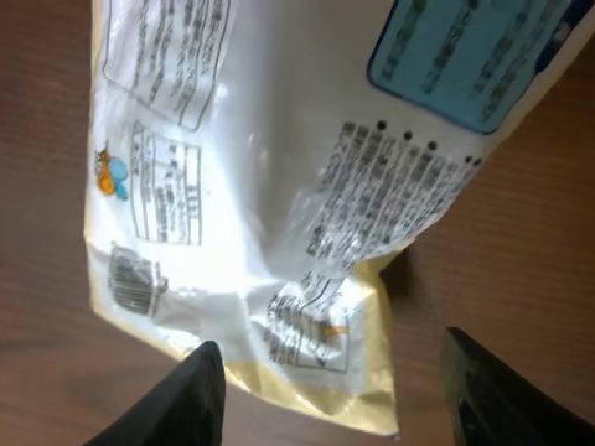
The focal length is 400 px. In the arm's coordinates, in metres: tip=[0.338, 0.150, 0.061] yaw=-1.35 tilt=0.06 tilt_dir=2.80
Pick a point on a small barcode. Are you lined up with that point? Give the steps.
Small barcode: pixel (135, 283)
Where the gripper would land: (323, 284)
Gap right in the image ~ -0.064 m
Gap up in the image ~ -0.008 m
Image right, in the arm's axes = (cos(yaw), sin(yaw)) = (cos(-1.35), sin(-1.35)) = (0.219, -0.976)
Image up, in the arm's axes = (-sin(yaw), cos(yaw)) = (0.976, 0.219)
Move = gap right * image right + gap up * image up = -0.064 * (0.219, -0.976) + (-0.008) * (0.976, 0.219) = (-0.022, 0.061) m
Target = tip + move = (0.338, 0.150) + (-0.022, 0.061) = (0.316, 0.211) m
Distance to move = sqrt((-0.022)**2 + 0.061**2) = 0.065 m
Lined up (within 0.02 m)? 0.065 >= 0.02, so no
